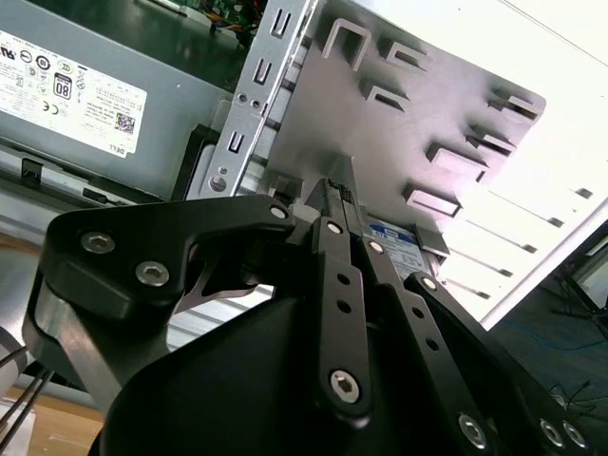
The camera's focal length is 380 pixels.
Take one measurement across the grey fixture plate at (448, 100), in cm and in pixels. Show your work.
True size ≈ 21.2 cm
Edges: (297, 84), (490, 180)
Apparent size = sqrt((490 - 297)^2 + (180 - 84)^2) = 216 px
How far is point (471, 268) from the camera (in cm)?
44.6
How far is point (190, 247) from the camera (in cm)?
8.7
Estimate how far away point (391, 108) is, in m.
0.330
